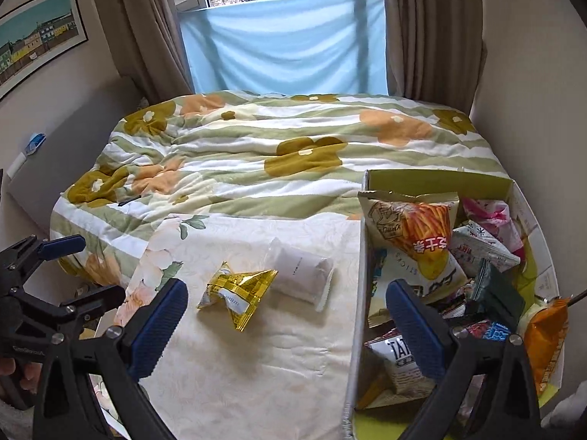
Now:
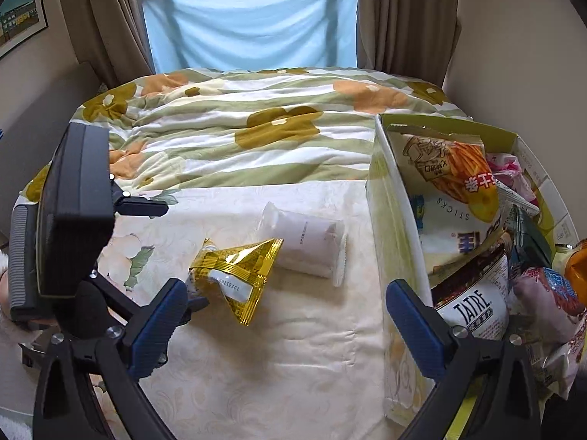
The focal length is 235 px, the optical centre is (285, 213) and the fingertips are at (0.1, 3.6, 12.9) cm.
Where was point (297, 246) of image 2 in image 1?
[290, 277]
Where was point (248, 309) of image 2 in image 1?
[243, 319]
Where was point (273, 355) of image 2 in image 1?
[261, 357]
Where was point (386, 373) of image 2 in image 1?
[348, 388]
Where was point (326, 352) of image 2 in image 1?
[302, 362]
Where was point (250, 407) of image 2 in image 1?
[237, 394]
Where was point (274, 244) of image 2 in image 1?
[270, 274]
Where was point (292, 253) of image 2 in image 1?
[286, 281]
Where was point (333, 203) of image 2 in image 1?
[331, 240]
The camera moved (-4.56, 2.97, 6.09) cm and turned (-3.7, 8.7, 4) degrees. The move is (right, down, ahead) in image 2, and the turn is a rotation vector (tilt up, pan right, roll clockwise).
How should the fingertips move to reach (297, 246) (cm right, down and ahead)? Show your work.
In image 1: (290, 277)
Lens distortion: small
Without the rotation = (290, 277) rotated by (3.7, -8.7, -4) degrees = (258, 262)
Parallax in x = 258 − 297 = -39 px
Pixels from centre = 258 − 285 = -27 px
Depth = (focal length × move right − pixels from centre × move ahead) ÷ parallax = (235 × (-4.56) − (-27) × 6.09) ÷ (-39) = (-1071.6 − (-164.43)) ÷ (-39) = -907.17 ÷ (-39) = 23.3 cm
Right of the camera = (x − centre x) × depth ÷ focal length = (297 − 285) × 23.3 ÷ 235 = 1.2 cm
Down from the camera = (y − centre y) × depth ÷ focal length = (246 − 213) × 23.3 ÷ 235 = 3.3 cm
Offset = (right, down, depth) − fingertips = (1.2, 3.3, 23.3) − (0.1, 3.6, 12.9) = (1.1, -0.3, 10.4) cm
Between the fingers? no
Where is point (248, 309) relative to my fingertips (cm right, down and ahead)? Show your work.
In image 1: (243, 319)
Lens distortion: small
Without the rotation = (243, 319) rotated by (3.7, -8.7, -4) degrees = (214, 309)
Parallax in x = 214 − 248 = -34 px
Pixels from centre = 214 − 285 = -71 px
Depth = (focal length × move right − pixels from centre × move ahead) ÷ parallax = (235 × (-4.56) − (-71) × 6.09) ÷ (-34) = (-1071.6 − (-432.39)) ÷ (-34) = -639.21 ÷ (-34) = 18.8 cm
Right of the camera ≈ -3.1 cm
Down from the camera ≈ 8.2 cm
Offset = (right, down, depth) − fingertips = (-3.1, 8.2, 18.8) − (0.1, 3.6, 12.9) = (-3.2, 4.6, 5.9) cm
Between the fingers? no
